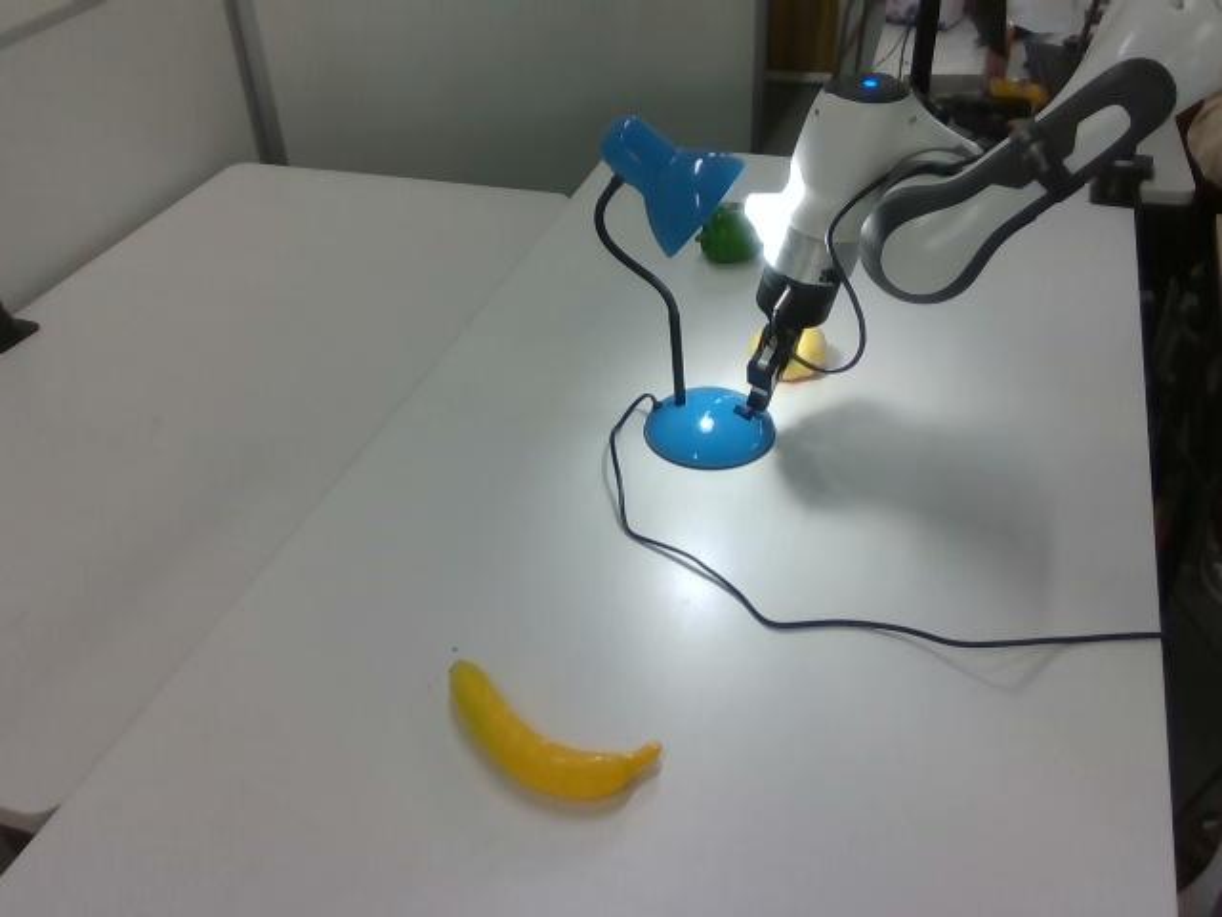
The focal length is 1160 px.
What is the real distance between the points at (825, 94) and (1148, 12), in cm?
25.1
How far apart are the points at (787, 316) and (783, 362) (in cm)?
6.8
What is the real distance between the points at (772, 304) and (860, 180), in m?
0.154
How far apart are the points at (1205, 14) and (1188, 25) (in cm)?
1.3
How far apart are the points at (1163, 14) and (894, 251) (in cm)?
24.8
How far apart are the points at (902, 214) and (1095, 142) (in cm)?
14.7
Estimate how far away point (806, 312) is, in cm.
109.8
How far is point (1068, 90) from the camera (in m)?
0.867
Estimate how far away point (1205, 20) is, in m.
0.829
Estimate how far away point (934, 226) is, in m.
0.914
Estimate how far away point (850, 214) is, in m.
1.026
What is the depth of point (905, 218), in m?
0.922
